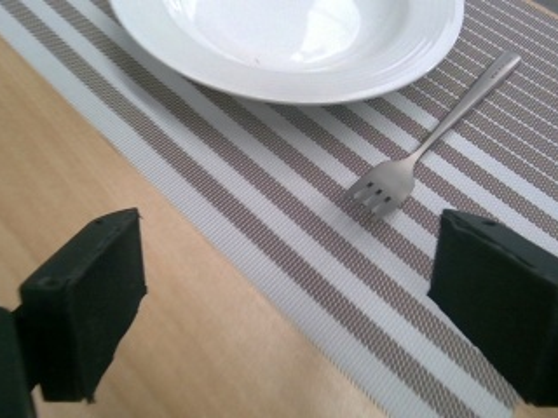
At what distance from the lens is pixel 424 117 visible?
9.17 inches

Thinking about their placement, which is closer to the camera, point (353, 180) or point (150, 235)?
point (150, 235)

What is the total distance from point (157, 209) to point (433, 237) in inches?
5.49

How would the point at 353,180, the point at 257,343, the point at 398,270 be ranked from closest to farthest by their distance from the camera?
the point at 257,343
the point at 398,270
the point at 353,180

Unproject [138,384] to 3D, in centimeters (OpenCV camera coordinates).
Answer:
(-5.8, 7.2, 15.1)

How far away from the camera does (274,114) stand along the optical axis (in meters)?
0.22

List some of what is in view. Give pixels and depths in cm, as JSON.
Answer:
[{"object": "mat", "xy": [374, 262], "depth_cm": 18.7}, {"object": "plate", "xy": [295, 44], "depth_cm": 23.8}]

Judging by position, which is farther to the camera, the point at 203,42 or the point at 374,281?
the point at 203,42

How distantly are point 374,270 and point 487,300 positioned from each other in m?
0.10

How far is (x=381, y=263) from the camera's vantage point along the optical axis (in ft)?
0.61

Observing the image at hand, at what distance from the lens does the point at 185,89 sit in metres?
0.22

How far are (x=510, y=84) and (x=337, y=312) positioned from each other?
19.5 centimetres

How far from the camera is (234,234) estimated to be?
0.18m

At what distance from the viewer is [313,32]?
24.4 centimetres

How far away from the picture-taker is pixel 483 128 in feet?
0.77

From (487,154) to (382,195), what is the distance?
7.4cm

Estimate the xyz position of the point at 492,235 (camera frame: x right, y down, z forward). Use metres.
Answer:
(0.044, 0.006, 0.082)

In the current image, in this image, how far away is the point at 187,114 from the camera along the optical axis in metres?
0.21
